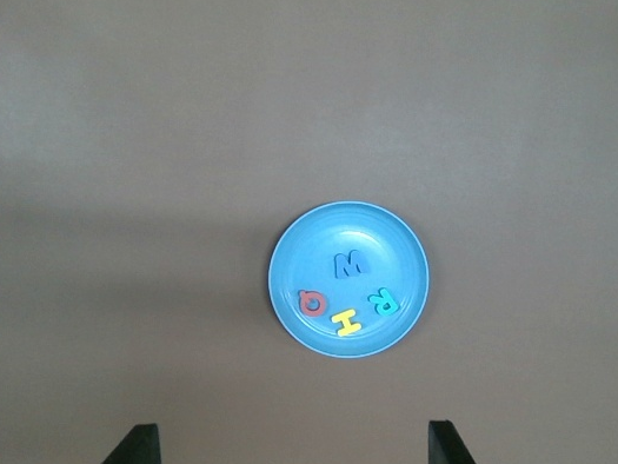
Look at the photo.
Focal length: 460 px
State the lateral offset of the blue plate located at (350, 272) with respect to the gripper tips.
4.7 cm right

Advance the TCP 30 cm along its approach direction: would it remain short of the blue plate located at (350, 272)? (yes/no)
Yes

